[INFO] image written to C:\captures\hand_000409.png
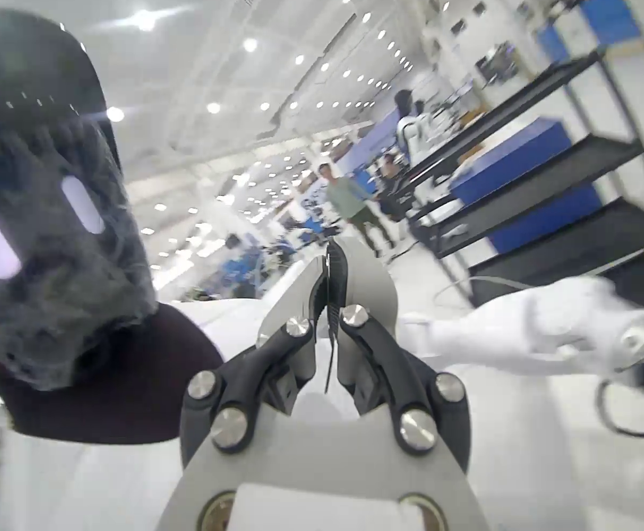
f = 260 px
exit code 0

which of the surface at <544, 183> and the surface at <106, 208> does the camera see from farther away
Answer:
the surface at <544, 183>
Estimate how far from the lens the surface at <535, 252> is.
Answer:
approx. 129.0cm
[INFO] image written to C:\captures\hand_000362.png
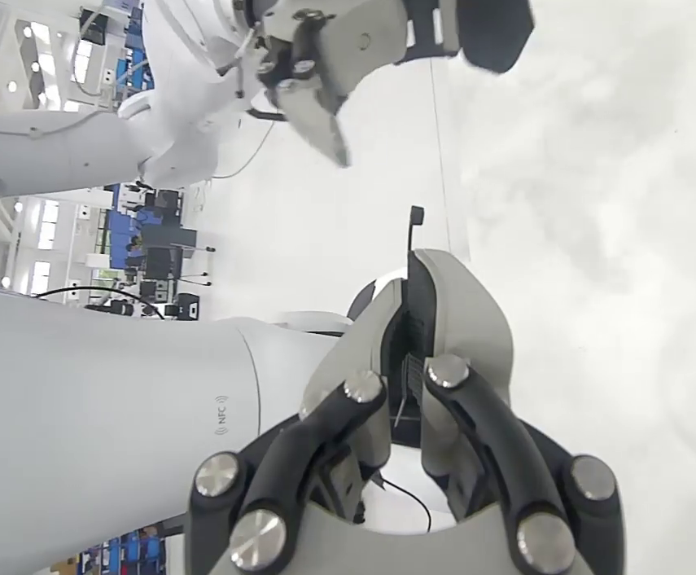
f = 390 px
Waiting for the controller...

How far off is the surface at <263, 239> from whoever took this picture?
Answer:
approx. 296.1cm
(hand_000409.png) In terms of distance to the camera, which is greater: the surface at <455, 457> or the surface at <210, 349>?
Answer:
the surface at <210, 349>
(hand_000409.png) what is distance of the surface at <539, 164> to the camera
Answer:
approx. 134.0cm
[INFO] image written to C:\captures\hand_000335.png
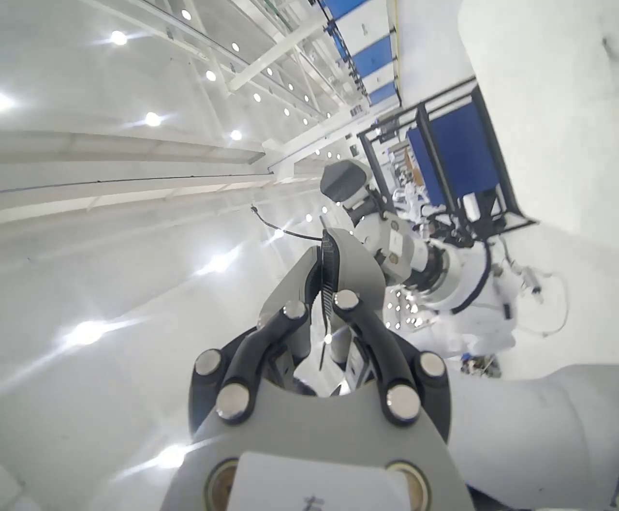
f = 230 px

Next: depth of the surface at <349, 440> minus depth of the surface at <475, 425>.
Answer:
approx. -30.8cm
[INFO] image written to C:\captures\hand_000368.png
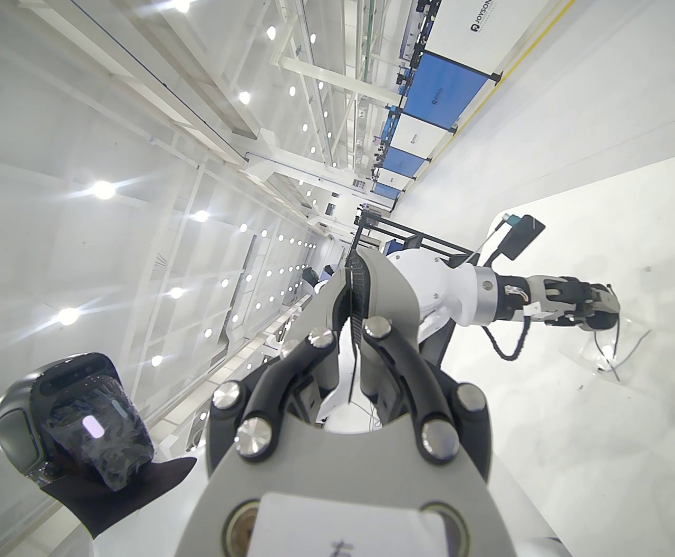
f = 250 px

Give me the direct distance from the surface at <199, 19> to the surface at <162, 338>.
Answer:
approx. 470.5cm
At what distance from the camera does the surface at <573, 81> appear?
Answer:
approx. 176.3cm
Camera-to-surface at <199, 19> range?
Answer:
approx. 277.1cm
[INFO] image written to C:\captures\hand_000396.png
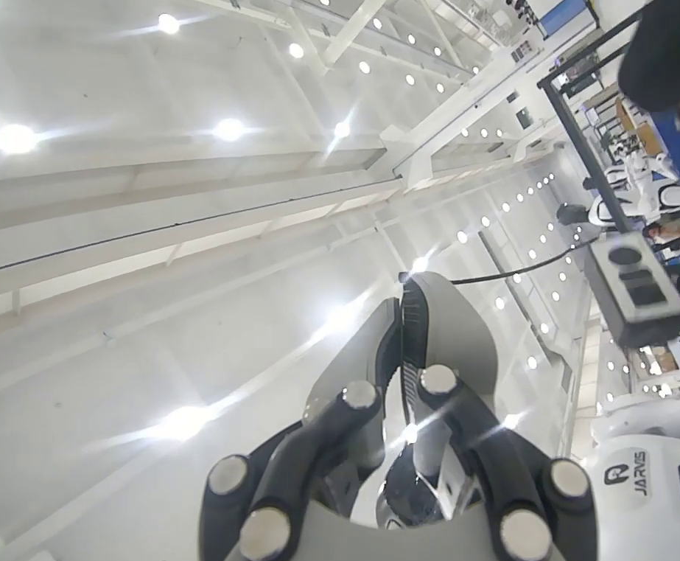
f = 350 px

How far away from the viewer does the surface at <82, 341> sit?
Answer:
approx. 342.9cm
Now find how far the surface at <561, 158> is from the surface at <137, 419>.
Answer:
approx. 827.2cm
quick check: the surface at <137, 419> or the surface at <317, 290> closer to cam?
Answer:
the surface at <137, 419>
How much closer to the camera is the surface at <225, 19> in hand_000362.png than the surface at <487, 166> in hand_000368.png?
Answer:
254.6cm
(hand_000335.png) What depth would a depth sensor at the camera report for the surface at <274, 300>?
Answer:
approx. 9.8cm
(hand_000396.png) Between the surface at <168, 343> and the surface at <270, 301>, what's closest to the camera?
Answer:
the surface at <168, 343>
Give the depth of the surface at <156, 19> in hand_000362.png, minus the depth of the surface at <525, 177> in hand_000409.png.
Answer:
-93.4cm
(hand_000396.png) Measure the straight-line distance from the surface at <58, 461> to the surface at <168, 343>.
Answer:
approx. 128.7cm
